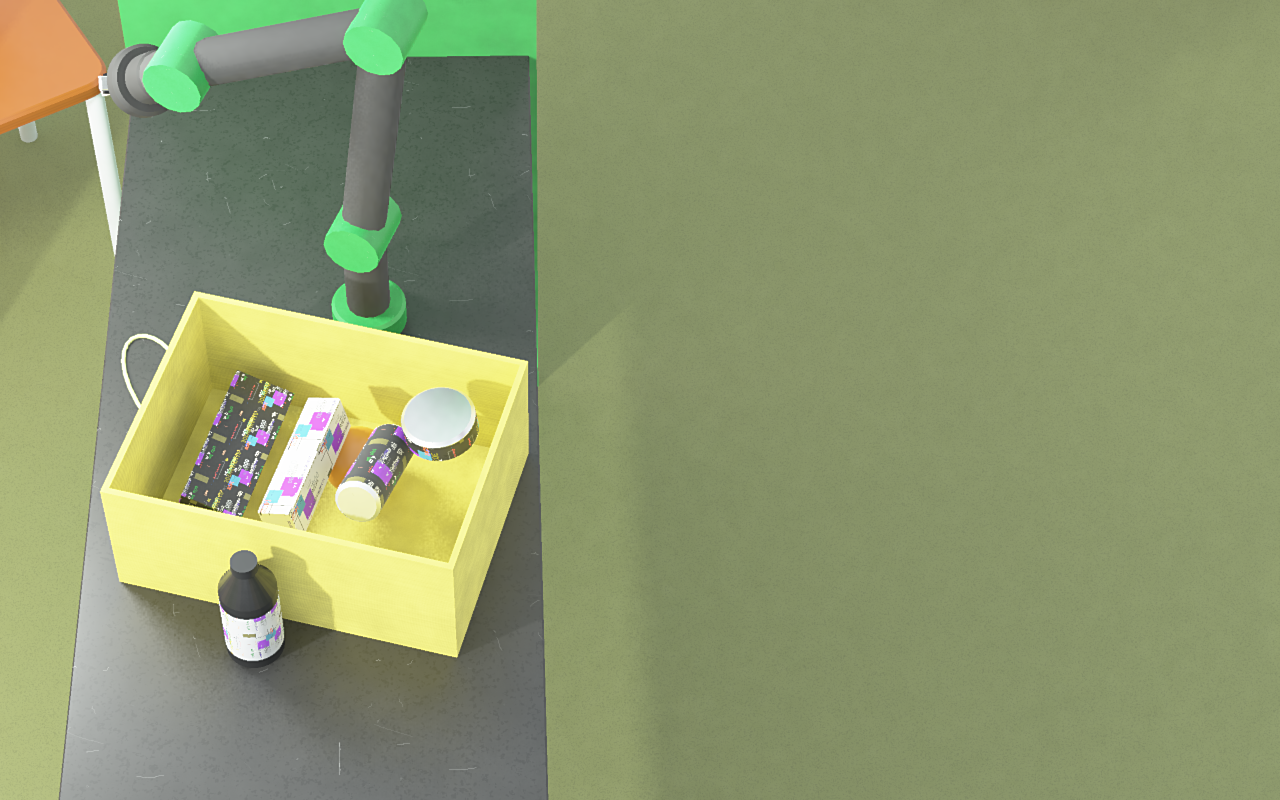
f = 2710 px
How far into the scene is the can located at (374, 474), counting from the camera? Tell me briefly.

The can located at (374, 474) is at a depth of 3.00m.

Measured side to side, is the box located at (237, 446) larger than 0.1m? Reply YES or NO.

NO

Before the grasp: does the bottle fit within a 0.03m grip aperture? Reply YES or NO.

NO

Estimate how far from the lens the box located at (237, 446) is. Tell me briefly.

From where the picture was taken, the box located at (237, 446) is about 3.11m away.

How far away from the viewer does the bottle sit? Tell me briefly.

The camera is separated from the bottle by 2.93m.

